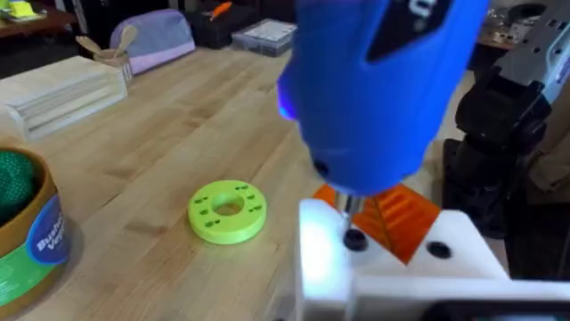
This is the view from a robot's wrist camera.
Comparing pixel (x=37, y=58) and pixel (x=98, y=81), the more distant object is pixel (x=37, y=58).
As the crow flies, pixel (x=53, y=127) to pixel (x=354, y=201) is 533 millimetres.
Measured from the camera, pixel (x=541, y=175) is 1424 millimetres away.
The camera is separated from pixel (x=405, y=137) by 80 millimetres.
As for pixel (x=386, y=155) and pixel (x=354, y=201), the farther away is pixel (x=354, y=201).
